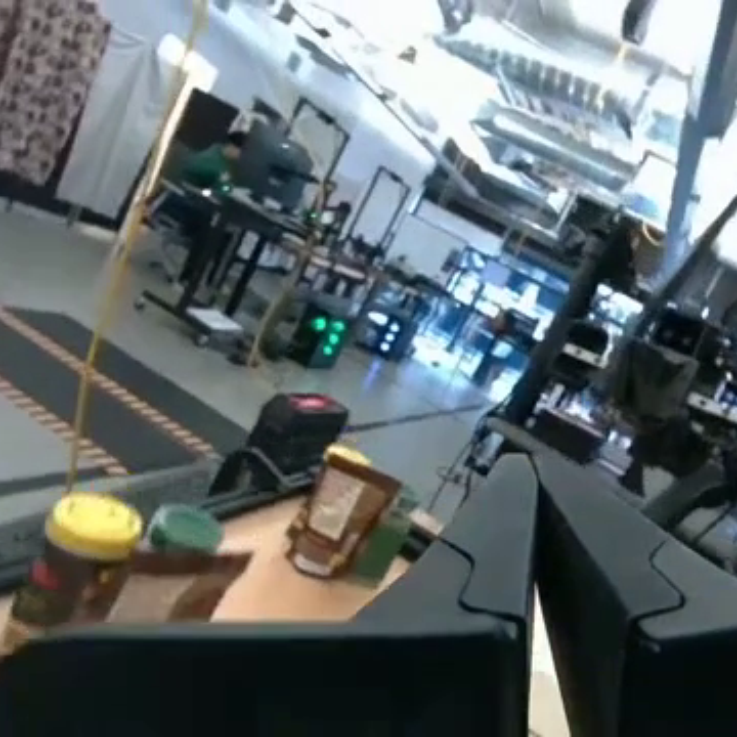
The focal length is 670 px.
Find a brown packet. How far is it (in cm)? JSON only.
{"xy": [338, 518], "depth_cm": 65.4}
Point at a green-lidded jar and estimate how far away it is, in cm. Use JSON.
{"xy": [183, 531], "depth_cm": 41.2}
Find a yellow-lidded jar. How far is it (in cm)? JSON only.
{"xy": [93, 523], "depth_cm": 37.3}
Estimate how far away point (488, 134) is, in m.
4.762
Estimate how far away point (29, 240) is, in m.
4.403
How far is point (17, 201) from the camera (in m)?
4.679
